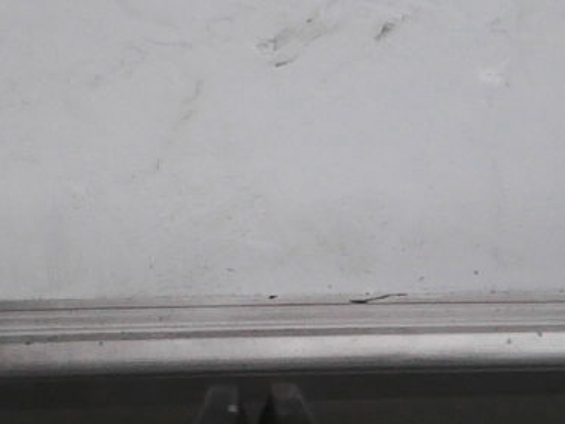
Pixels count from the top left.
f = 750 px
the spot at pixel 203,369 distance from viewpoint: 18 centimetres.
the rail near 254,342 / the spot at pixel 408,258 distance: 5 centimetres.
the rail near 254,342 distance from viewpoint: 19 centimetres.
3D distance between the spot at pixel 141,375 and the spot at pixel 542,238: 12 centimetres.
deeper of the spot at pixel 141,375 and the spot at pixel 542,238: The spot at pixel 542,238.
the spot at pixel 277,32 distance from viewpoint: 21 centimetres.
